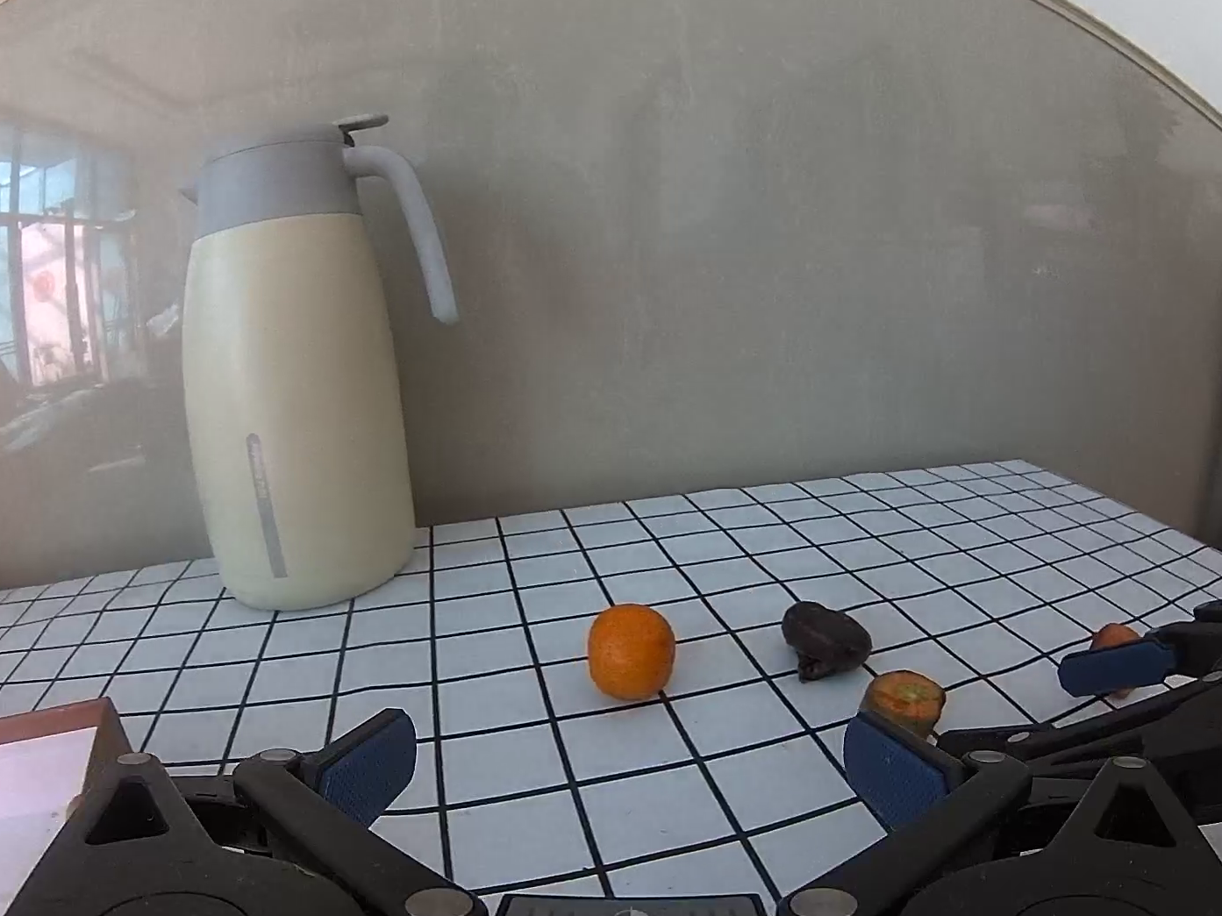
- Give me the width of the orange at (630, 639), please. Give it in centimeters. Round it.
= 3
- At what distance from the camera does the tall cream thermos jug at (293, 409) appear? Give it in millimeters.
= 301
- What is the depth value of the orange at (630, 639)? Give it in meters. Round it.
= 0.25
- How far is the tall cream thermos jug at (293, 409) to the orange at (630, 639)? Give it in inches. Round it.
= 8
